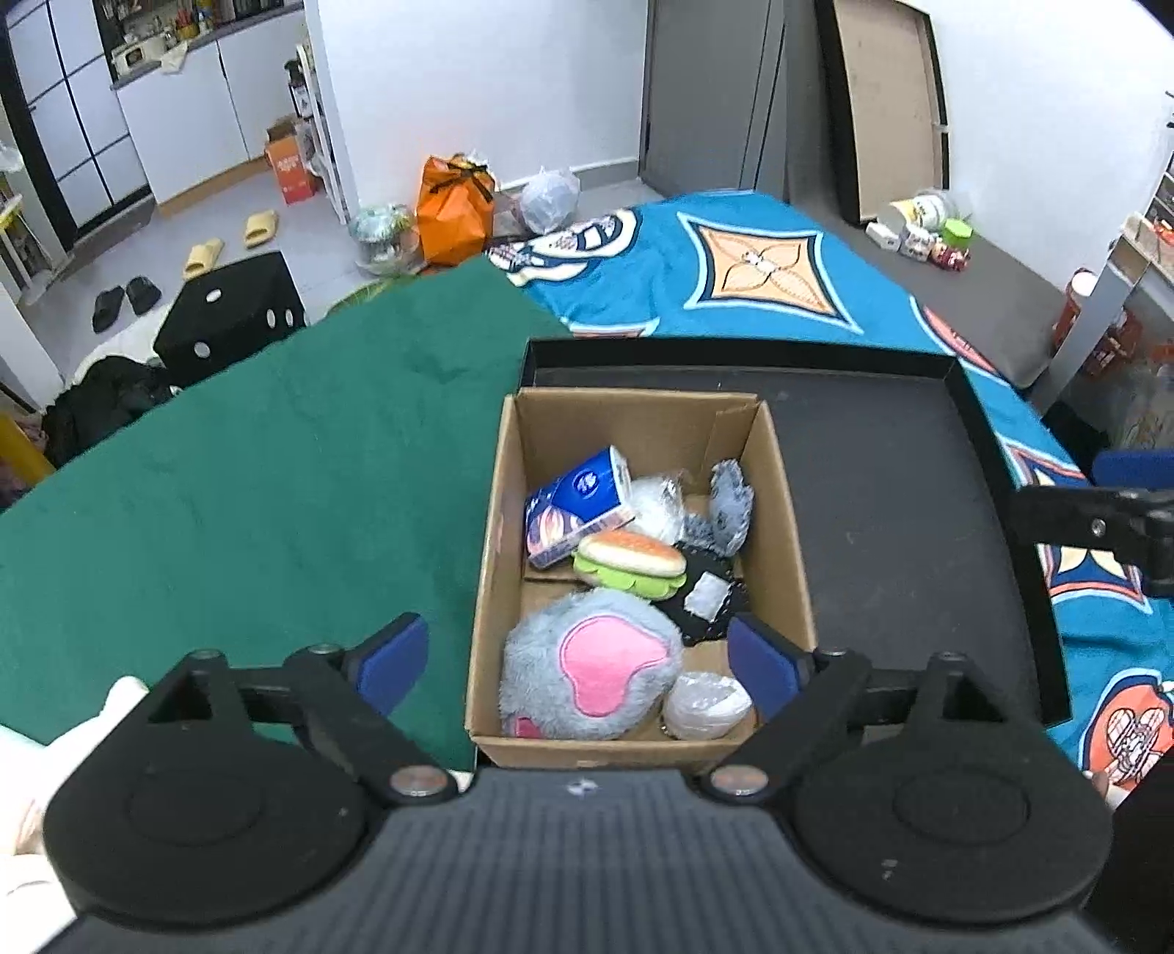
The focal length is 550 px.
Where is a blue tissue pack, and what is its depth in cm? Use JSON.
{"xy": [588, 501], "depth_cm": 31.5}
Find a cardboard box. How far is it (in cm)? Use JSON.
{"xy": [552, 428], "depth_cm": 33.2}
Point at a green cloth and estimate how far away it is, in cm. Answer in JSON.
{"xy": [307, 494], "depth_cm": 39.8}
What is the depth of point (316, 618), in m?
0.34
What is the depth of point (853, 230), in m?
0.68
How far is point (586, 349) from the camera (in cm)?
45.4
